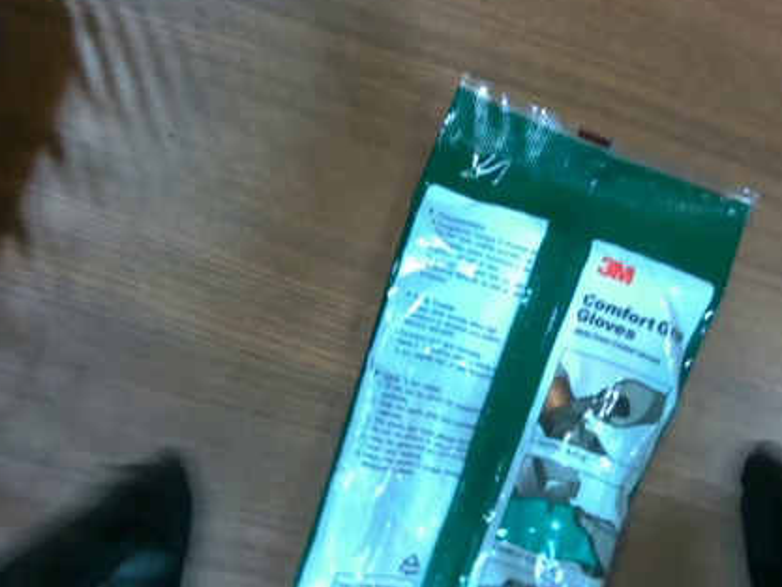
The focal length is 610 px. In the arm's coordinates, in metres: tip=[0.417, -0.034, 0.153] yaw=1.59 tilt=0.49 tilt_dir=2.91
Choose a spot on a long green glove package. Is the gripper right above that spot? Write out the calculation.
Long green glove package: at (561, 267)
Spot straight below the gripper: (428, 355)
Offset right in the image ≈ 0.054 m
Offset up in the image ≈ 0.036 m
Image right, in the arm's axes = (cos(yaw), sin(yaw)) = (cos(1.59), sin(1.59)) = (-0.019, 1.000)
Image up, in the arm's axes = (-sin(yaw), cos(yaw)) = (-1.000, -0.019)
Move = offset right × image right + offset up × image up = 0.054 × (-0.019, 1.000) + 0.036 × (-1.000, -0.019) = (-0.037, 0.053) m
Target = tip + move = (0.417, -0.034) + (-0.037, 0.053) = (0.380, 0.019) m
Length of the move = √((-0.037)² + 0.053²) = 0.065 m
Lined up (within 0.02 m)? 0.065 ≥ 0.02, so no
